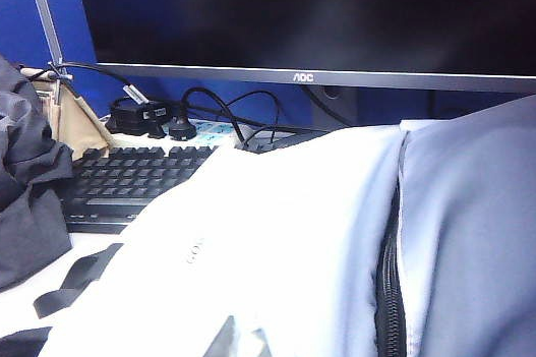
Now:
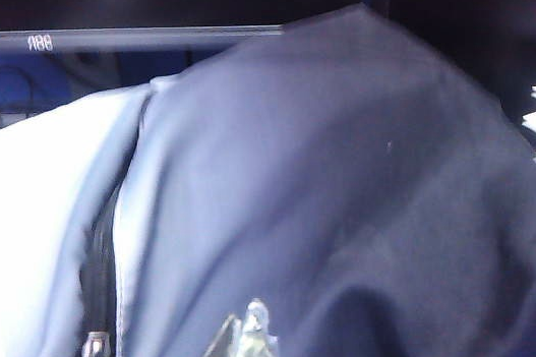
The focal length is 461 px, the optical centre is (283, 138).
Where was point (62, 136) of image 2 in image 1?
[329, 172]
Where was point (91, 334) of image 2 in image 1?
out of view
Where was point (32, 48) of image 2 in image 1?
[294, 81]
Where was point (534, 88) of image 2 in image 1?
out of view
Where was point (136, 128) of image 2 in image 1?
[396, 174]
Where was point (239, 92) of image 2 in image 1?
[519, 156]
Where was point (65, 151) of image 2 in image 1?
[335, 188]
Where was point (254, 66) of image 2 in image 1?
[535, 129]
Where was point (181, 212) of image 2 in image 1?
[461, 276]
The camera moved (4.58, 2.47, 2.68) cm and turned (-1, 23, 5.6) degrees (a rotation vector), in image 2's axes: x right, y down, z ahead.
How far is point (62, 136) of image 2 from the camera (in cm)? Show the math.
Match in image 1: (329, 172)
Lens distortion: small
With the camera's turn undone = (329, 172) rotated by (1, -23, -5.6) degrees = (143, 170)
Shift in x = 143 - 62 = 81 px
Pixels from centre = 143 - 283 = -140 px
Depth = (focal length · move right - pixels from centre · move ahead) / shift = (461 · 4.58 - (-140) · 2.68) / 81 = (2111.38 - (-375.2)) / 81 = 2486.58 / 81 = 30.7 cm
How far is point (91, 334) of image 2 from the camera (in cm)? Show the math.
Match in image 1: out of view, so can't triangulate
Depth by eye ≈ 18.1 cm
